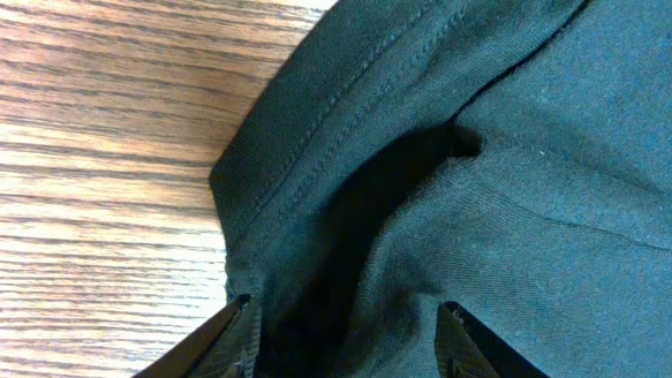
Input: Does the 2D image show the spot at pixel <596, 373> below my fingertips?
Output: yes
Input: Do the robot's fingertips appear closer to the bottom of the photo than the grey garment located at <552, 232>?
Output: yes
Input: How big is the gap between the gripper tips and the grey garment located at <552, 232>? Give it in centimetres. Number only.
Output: 7.8
